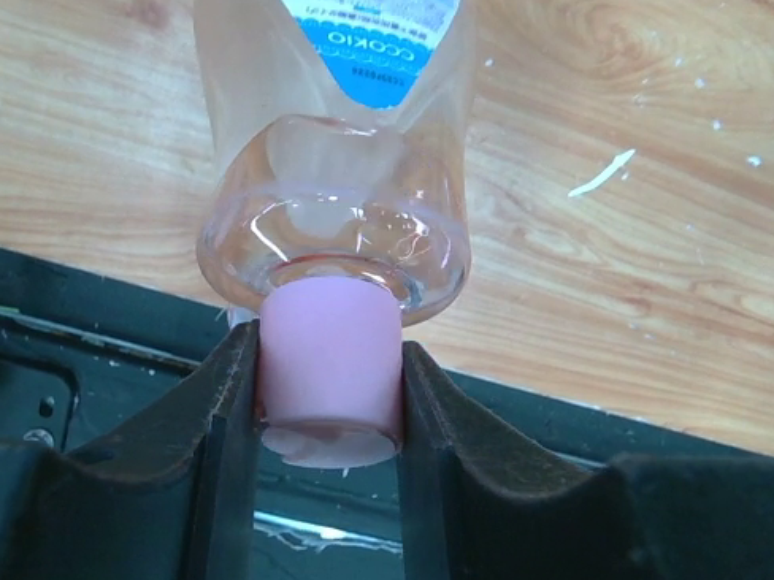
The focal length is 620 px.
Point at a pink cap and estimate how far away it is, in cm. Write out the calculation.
Pixel: (329, 376)
Opposite edges: (329, 278), (329, 468)
Apparent size = 468 − 278 = 190 px
Physical size ≈ 3.9 cm
Distance from the camera = focal length × physical size / apparent size = 620 × 3.9 / 190 = 12.7 cm
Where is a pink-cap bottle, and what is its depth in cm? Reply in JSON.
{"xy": [335, 27], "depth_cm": 14.8}
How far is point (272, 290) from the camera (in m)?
0.141
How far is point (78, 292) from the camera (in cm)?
29.1
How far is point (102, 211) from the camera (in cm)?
27.3
